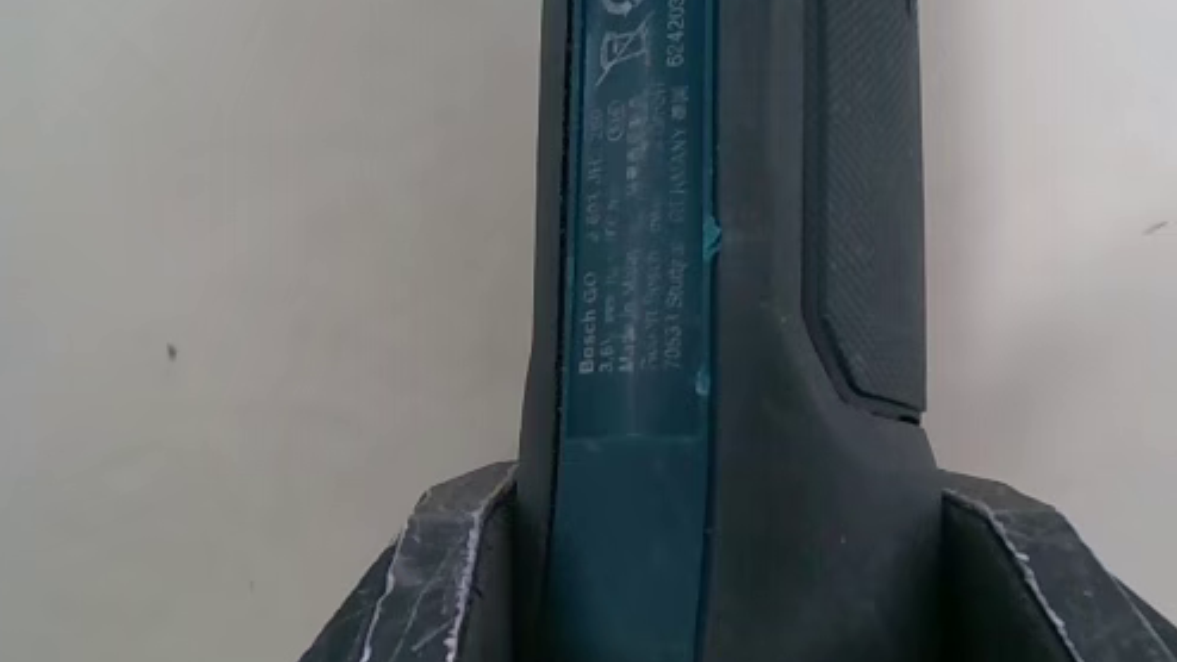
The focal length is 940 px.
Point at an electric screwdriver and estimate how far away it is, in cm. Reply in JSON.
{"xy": [732, 486], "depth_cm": 7.0}
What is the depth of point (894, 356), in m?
0.08
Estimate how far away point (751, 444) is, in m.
0.07
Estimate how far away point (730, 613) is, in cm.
7.0
